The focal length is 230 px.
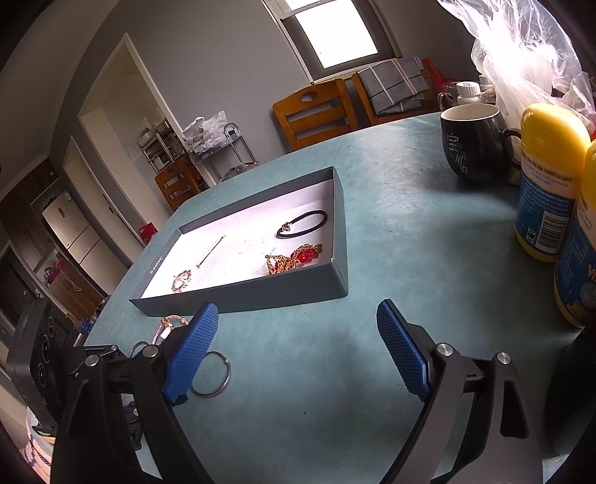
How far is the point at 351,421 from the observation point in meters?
0.102

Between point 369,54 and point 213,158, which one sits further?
point 213,158

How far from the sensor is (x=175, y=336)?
0.265 ft

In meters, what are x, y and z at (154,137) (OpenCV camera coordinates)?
(-1.570, -1.189, 1.984)

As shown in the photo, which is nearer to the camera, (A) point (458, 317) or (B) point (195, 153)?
(A) point (458, 317)

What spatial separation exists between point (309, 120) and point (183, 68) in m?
0.913

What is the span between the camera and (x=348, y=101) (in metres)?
0.950

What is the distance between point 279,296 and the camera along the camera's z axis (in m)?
0.184

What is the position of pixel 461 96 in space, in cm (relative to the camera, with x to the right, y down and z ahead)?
(25.5, -22.7, 22.6)

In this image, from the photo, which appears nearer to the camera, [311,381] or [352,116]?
[311,381]

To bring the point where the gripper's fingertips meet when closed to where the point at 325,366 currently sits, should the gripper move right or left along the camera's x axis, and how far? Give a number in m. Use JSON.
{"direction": "right", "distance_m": 0.019}

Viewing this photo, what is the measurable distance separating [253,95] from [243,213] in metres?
1.131

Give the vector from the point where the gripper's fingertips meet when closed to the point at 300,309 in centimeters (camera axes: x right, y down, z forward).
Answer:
(0.3, 1.8, 5.7)

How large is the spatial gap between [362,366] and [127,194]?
2.622 m

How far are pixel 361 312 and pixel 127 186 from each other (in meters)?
2.632

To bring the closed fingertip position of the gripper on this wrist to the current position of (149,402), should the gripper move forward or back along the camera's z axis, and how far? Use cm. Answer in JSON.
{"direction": "back", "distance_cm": 8.5}

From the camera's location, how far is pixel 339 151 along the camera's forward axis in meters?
0.430

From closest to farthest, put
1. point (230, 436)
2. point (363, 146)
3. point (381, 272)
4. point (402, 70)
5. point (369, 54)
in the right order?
1. point (230, 436)
2. point (381, 272)
3. point (363, 146)
4. point (402, 70)
5. point (369, 54)

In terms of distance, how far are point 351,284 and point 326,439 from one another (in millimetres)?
122

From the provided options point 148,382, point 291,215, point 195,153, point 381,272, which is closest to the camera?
point 148,382

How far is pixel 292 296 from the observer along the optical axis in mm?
182

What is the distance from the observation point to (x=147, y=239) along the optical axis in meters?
2.077

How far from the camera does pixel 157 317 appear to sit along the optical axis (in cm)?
27.3

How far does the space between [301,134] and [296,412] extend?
128.0 cm

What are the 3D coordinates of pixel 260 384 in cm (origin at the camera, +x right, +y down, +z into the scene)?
(-2.6, 10.4, 14.6)

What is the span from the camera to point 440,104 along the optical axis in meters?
0.296

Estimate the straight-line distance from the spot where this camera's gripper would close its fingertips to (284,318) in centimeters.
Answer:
6.4
